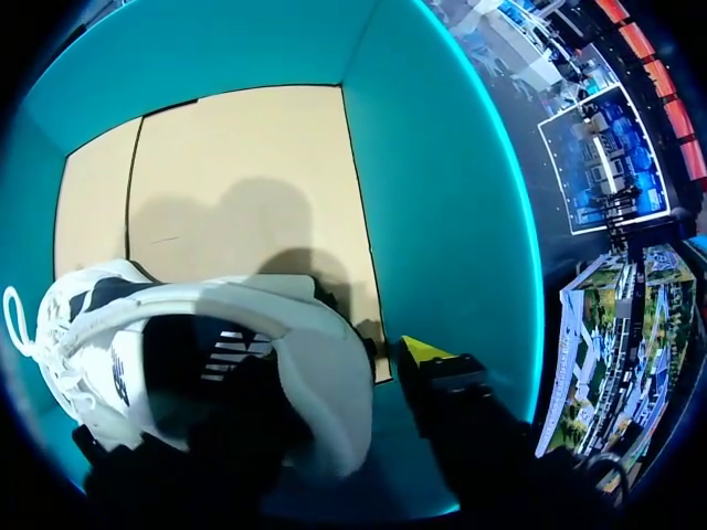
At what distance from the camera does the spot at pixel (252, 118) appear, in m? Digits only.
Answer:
0.166
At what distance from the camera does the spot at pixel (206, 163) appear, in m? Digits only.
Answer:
0.151
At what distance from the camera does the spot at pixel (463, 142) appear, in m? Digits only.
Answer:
0.079
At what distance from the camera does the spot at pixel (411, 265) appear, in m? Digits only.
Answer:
0.133
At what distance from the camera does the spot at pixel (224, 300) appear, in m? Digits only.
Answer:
0.074
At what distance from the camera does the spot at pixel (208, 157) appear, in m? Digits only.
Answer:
0.152
